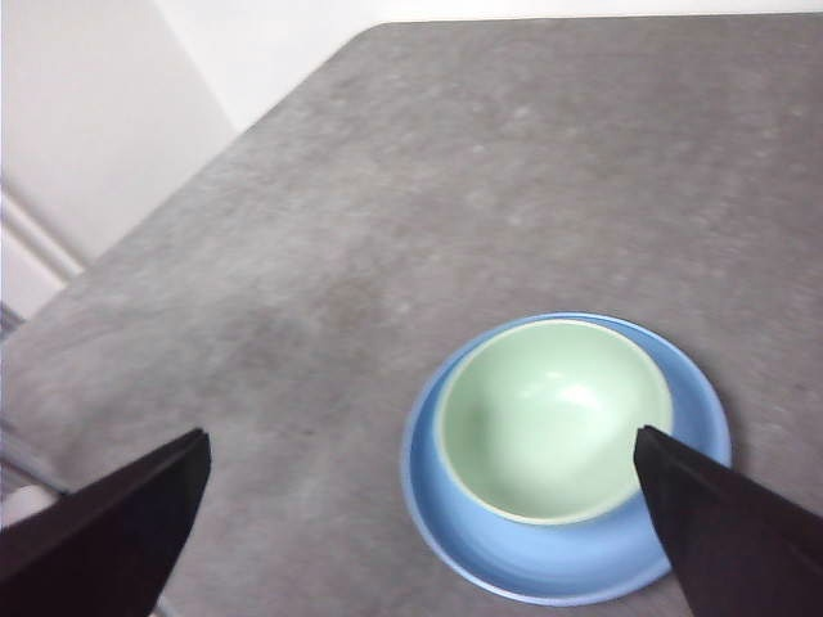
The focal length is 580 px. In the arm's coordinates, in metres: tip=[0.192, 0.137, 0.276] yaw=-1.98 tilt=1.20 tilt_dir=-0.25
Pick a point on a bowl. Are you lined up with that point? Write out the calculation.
Bowl: pixel (549, 422)
Spot straight below the gripper: below the image
Error right in the image ≈ -0.002 m
Error up in the image ≈ 0.163 m
Image right, in the arm's axes = (cos(yaw), sin(yaw)) = (cos(-1.98), sin(-1.98)) = (-0.398, -0.917)
Image up, in the arm's axes = (-sin(yaw), cos(yaw)) = (0.917, -0.398)
Move = error right · image right + error up · image up = -0.002 · (-0.398, -0.917) + 0.163 · (0.917, -0.398) = (0.150, -0.063) m
New position = tip + move = (0.192, 0.137) + (0.150, -0.063) = (0.342, 0.074) m
Distance to move = √(0.150² + (-0.063)²) = 0.163 m
Lined up (within 0.02 m)? 0.163 ≥ 0.02, so no
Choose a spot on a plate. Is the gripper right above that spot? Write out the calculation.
Plate: pixel (539, 573)
Spot straight below the gripper: below the image
Error right in the image ≈ -0.023 m
Error up in the image ≈ 0.066 m
Image right, in the arm's axes = (cos(yaw), sin(yaw)) = (cos(-1.98), sin(-1.98)) = (-0.398, -0.917)
Image up, in the arm's axes = (-sin(yaw), cos(yaw)) = (0.917, -0.398)
Move = error right · image right + error up · image up = -0.023 · (-0.398, -0.917) + 0.066 · (0.917, -0.398) = (0.070, -0.005) m
New position = tip + move = (0.192, 0.137) + (0.070, -0.005) = (0.262, 0.132) m
Distance to move = √(0.070² + (-0.005)²) = 0.070 m
Lined up (within 0.02 m)? 0.070 ≥ 0.02, so no
